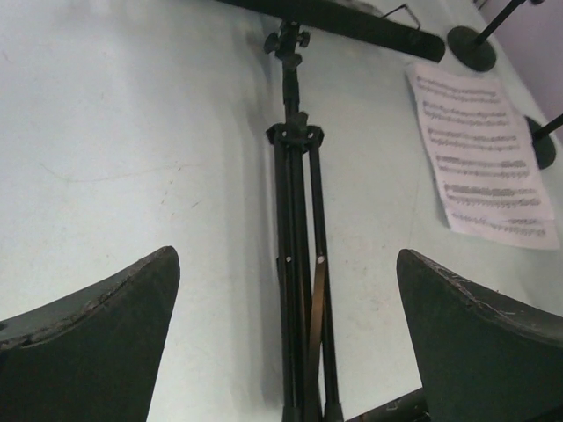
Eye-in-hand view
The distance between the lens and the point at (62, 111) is 42.0 cm.
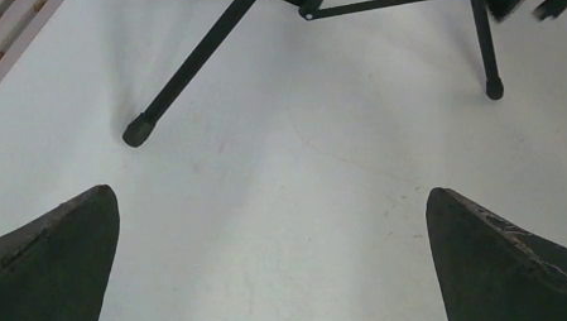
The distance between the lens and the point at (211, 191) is 44.3 cm.
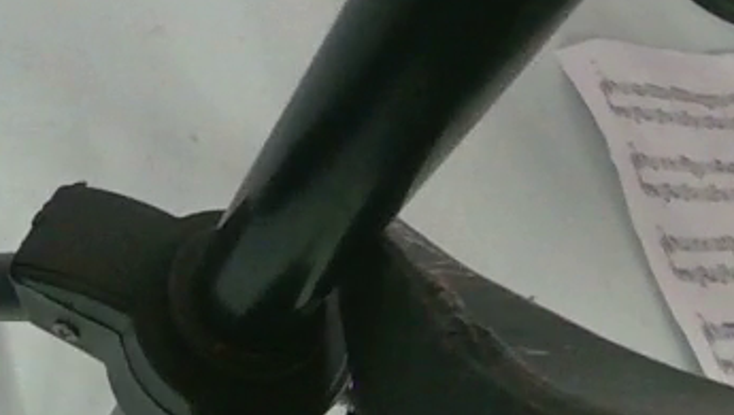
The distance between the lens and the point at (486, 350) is 9.1 cm.
